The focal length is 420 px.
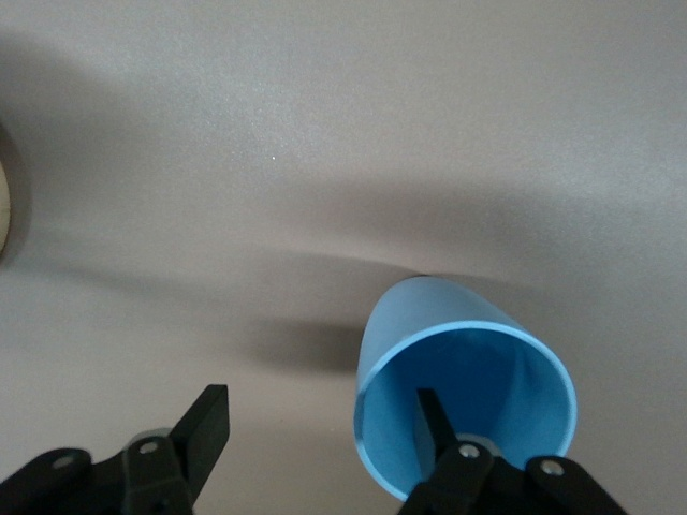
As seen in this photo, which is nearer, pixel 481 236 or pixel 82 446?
pixel 481 236

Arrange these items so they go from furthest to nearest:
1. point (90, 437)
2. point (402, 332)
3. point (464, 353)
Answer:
point (90, 437) → point (464, 353) → point (402, 332)

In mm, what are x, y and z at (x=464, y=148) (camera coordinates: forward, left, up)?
(225, -63, 61)

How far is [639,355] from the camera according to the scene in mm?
252

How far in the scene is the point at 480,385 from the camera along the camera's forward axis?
0.22m

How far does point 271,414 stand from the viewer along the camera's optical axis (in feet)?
0.87

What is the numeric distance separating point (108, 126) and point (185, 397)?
16.6cm

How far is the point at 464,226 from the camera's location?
23.5cm

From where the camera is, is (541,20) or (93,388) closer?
(541,20)

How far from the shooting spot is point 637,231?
23.4cm

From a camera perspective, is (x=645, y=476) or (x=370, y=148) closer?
(x=370, y=148)

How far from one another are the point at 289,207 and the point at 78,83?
0.421ft

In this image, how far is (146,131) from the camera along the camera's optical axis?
0.735 feet

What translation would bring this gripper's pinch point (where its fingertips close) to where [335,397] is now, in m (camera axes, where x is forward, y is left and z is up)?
(0.097, -0.003, -0.023)

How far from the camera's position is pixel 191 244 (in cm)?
23.9

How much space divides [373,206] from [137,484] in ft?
0.56

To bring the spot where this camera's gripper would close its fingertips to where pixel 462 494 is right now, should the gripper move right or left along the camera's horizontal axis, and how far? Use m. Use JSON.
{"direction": "right", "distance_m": 0.036}

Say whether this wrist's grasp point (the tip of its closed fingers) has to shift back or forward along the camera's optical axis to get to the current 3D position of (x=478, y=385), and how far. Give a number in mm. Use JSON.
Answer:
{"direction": "forward", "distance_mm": 54}

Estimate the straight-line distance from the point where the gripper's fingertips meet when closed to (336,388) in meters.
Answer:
0.10

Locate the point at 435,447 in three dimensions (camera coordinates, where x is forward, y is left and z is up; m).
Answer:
(0.117, -0.025, -0.053)

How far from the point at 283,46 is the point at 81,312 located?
194 mm

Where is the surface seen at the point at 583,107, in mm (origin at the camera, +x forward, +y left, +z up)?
(219, -126, 82)

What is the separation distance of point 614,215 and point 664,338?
8.6cm

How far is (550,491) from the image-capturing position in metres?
0.10

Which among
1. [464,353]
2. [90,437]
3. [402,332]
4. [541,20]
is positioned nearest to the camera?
[402,332]

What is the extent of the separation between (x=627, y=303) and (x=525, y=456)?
138mm

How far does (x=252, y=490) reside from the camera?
278mm
